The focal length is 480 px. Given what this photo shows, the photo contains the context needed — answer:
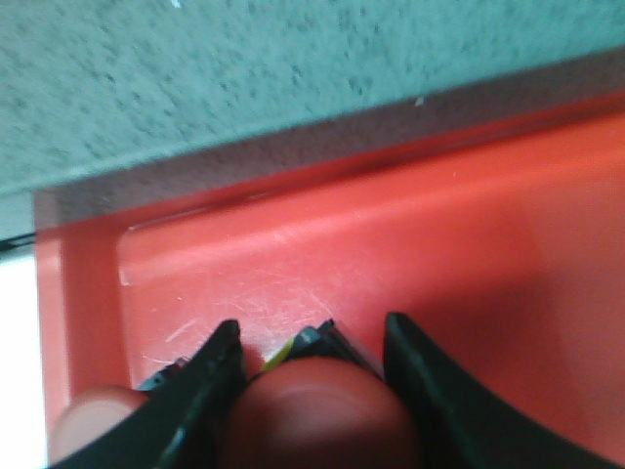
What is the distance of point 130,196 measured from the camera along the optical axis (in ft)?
0.59

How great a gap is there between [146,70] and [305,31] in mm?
53

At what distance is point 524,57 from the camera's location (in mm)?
142

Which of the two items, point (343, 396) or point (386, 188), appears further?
point (386, 188)

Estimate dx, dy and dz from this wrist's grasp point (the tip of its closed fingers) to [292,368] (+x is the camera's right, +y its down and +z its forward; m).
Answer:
(-0.005, -0.004, -0.026)

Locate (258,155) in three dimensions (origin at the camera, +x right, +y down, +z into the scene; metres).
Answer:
(-0.020, -0.024, 0.166)

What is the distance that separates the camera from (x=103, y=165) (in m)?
0.15

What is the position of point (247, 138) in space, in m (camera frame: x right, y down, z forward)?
(-0.022, -0.027, 0.150)

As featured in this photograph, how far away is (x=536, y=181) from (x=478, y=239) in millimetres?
39

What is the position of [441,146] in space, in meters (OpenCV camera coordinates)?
(0.056, -0.035, 0.215)

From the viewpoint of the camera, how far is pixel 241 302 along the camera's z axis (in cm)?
22.7

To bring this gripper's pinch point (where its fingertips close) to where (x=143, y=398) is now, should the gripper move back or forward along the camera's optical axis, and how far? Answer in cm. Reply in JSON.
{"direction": "forward", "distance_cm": 3.6}

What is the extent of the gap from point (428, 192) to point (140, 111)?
13.4cm

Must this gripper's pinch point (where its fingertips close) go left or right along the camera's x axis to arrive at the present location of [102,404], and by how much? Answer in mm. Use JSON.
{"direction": "left", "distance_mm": 67}

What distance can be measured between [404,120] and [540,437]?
0.12 m

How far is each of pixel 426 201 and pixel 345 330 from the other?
7.2cm

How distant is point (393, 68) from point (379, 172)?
0.293 ft

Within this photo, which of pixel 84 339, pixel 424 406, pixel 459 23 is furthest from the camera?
pixel 84 339

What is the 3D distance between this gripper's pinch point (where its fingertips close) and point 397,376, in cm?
2.4

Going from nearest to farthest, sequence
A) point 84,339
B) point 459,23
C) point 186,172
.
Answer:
point 459,23 → point 186,172 → point 84,339

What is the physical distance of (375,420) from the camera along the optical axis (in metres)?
0.08

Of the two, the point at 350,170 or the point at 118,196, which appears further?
the point at 350,170

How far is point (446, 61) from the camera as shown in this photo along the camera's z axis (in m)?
0.14

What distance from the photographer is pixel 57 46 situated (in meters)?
0.17

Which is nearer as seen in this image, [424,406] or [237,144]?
[424,406]

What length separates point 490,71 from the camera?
5.62 inches

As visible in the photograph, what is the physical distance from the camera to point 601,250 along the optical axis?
0.695ft
